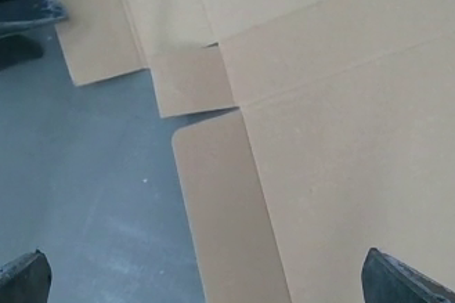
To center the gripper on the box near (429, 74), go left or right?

right

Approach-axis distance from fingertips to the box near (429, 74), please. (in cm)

23 cm

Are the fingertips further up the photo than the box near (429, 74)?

no

